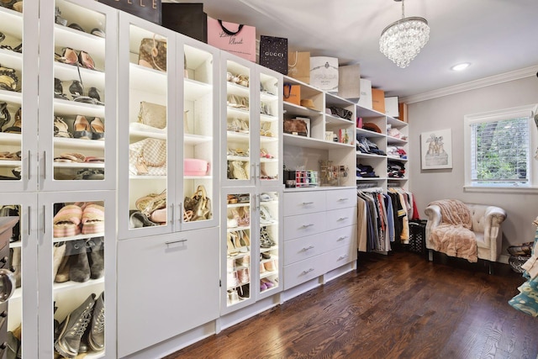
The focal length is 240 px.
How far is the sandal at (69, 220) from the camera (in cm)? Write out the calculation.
Endpoints: (67, 204), (67, 237)
Physical size ~ 17.7 cm
Size in pixels = 237 - 204 = 33 px
Depth = focal length * physical size / size in pixels = 240 * 17.7 / 33 = 128.7 cm
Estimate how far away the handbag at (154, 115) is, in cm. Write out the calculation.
Endpoints: (138, 115), (166, 115)
Physical size ~ 19.7 cm
Size in pixels = 166 - 138 = 28 px
Depth = focal length * physical size / size in pixels = 240 * 19.7 / 28 = 168.9 cm
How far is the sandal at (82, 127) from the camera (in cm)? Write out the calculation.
Endpoints: (82, 115), (82, 138)
Physical size ~ 13.6 cm
Size in pixels = 138 - 115 = 23 px
Depth = focal length * physical size / size in pixels = 240 * 13.6 / 23 = 141.9 cm
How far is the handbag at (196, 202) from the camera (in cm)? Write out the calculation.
Endpoints: (198, 185), (198, 220)
Physical size ~ 26.8 cm
Size in pixels = 220 - 185 = 35 px
Depth = focal length * physical size / size in pixels = 240 * 26.8 / 35 = 183.8 cm
